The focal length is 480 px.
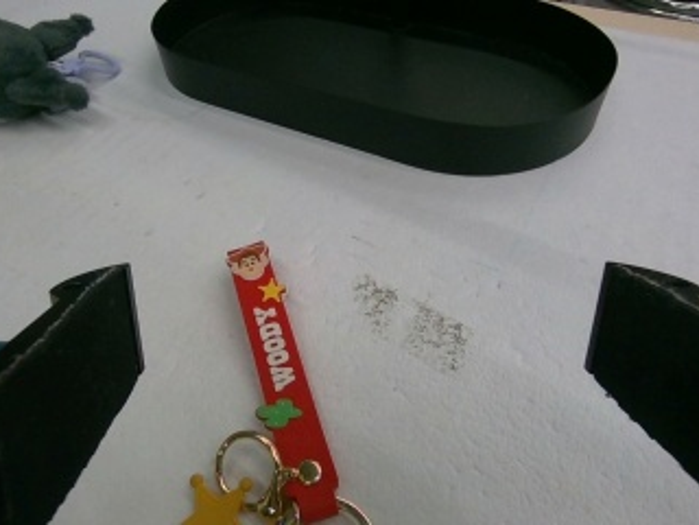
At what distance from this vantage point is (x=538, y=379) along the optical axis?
0.172 meters

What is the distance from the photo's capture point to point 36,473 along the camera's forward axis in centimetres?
5.9

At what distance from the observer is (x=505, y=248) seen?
214 mm

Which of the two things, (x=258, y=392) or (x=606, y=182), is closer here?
(x=258, y=392)

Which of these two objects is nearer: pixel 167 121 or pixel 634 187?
pixel 634 187

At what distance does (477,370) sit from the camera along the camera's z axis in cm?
17.5

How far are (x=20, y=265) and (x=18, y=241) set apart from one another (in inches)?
0.70

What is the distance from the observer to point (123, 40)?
0.357 metres

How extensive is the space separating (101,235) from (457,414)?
0.177 m

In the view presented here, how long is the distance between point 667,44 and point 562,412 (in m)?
0.293

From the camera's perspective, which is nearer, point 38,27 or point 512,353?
point 512,353

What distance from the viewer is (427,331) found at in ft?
0.608

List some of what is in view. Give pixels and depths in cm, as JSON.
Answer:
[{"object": "red keychain strap", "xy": [278, 370], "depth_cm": 16.5}]

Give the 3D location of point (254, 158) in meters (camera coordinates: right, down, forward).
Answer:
(-0.052, -0.057, 0.257)

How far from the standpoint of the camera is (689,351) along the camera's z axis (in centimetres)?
7.7

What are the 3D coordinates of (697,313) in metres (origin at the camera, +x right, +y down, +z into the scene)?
(0.052, 0.008, 0.075)

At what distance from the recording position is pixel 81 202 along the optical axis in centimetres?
23.3

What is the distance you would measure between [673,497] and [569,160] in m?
0.164
